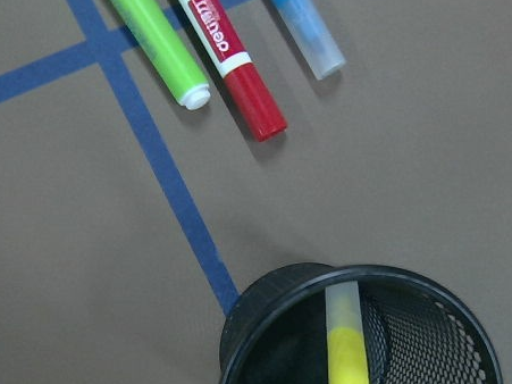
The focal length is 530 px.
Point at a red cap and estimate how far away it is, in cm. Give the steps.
Pixel: (251, 96)
Edge pixels: (236, 68), (273, 134)
Apparent span = √((273 − 236)² + (134 − 68)²) = 76 px
Physical span ≈ 3.2 cm
Distance from the camera = focal length × physical span ÷ apparent span = 530 × 3.2 ÷ 76 = 22.3 cm
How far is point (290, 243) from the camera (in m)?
0.245
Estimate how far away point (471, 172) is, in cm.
26.0
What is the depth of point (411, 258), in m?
0.257
